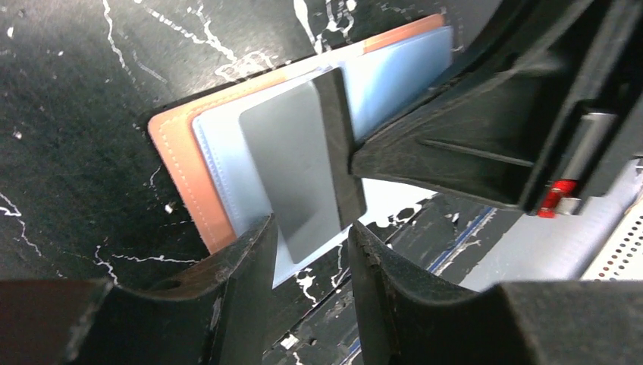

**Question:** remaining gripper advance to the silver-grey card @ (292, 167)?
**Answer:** 2.4 cm

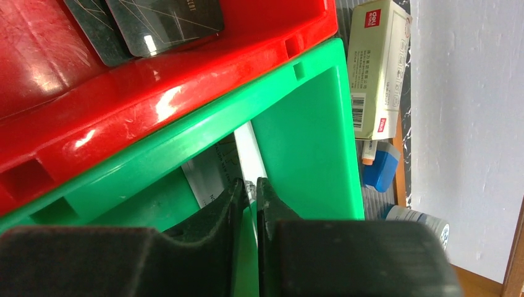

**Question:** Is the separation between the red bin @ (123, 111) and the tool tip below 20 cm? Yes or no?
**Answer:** yes

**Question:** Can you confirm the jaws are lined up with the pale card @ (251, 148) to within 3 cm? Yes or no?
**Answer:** yes

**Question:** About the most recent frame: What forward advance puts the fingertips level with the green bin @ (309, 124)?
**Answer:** 2.5 cm

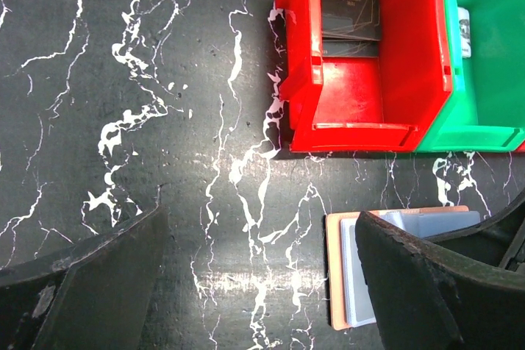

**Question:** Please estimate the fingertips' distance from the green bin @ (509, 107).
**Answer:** 31.0 cm

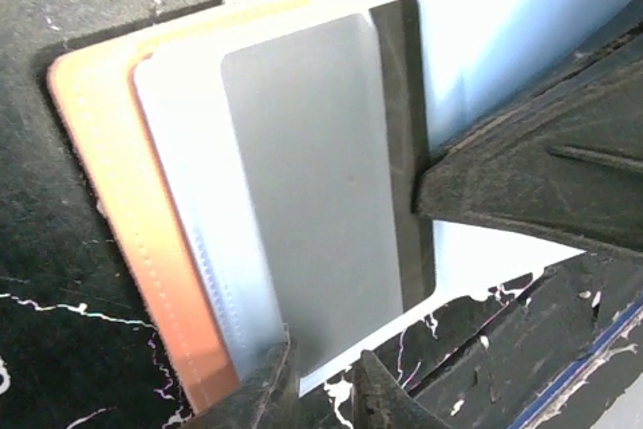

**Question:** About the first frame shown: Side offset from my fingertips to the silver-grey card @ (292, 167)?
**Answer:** 0.9 cm left

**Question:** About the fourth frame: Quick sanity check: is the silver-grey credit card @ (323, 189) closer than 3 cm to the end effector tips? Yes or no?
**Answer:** no

